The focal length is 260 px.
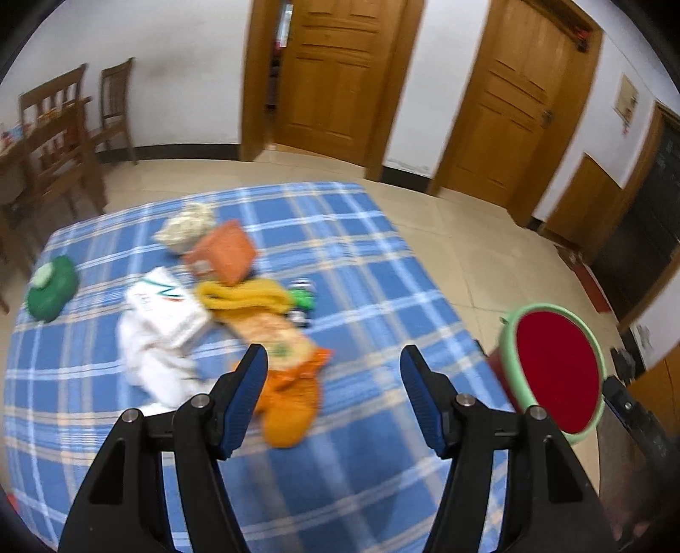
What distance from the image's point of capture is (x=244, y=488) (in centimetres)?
13.1

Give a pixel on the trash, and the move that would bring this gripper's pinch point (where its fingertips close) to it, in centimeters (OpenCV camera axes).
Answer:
(272, 306), offset (-5.0, -1.5, 7.0)

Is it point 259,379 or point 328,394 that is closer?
point 259,379

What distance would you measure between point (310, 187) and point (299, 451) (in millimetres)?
358

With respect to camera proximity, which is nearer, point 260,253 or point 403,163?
point 260,253

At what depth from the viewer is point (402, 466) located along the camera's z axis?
0.157 metres

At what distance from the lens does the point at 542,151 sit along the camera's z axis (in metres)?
1.404

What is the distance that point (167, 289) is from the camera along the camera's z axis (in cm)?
20.3

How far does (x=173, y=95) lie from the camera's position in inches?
47.31

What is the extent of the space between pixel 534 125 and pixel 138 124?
10.129 feet

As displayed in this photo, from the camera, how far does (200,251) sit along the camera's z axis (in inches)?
7.98

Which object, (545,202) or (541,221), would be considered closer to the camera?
(545,202)

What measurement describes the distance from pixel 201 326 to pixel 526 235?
90.48 inches

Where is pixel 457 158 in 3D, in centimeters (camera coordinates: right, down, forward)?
(91.4, -93.2, 168.1)

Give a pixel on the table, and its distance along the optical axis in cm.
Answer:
(361, 264), 29.3 cm

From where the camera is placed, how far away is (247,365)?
0.097m

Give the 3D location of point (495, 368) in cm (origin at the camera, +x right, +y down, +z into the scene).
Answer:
(22.4, 12.2, 30.5)

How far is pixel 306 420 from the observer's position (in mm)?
153

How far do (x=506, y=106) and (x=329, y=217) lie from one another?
1959 millimetres
